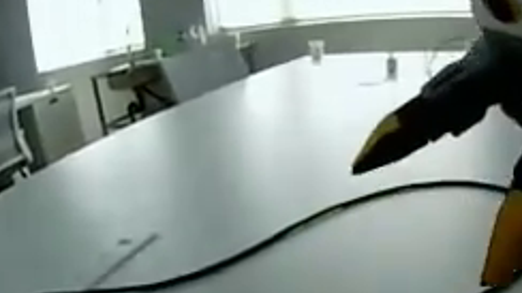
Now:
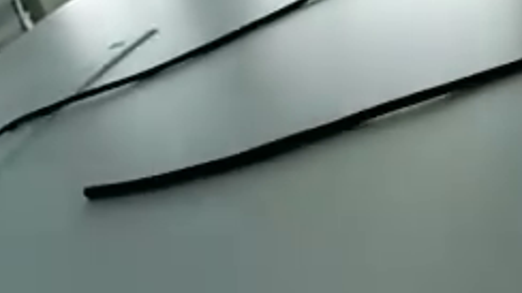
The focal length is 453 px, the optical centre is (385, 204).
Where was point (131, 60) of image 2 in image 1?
[140, 263]
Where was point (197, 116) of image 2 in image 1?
out of view
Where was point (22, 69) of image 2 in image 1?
[36, 232]
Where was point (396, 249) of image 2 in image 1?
out of view
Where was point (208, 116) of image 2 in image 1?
out of view
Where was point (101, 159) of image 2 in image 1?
out of view
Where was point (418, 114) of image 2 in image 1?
out of view
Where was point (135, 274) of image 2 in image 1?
out of view
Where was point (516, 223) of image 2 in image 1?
out of view
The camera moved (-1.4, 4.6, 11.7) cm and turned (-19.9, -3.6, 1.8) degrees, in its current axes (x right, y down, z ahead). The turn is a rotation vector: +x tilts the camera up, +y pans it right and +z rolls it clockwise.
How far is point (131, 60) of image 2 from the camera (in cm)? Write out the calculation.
Same point in image 1: (140, 263)
Lens distortion: too large to triangulate
Depth ≈ 36.7 cm
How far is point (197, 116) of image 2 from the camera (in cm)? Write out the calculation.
Same point in image 1: out of view, so can't triangulate
Depth ≈ 26.5 cm
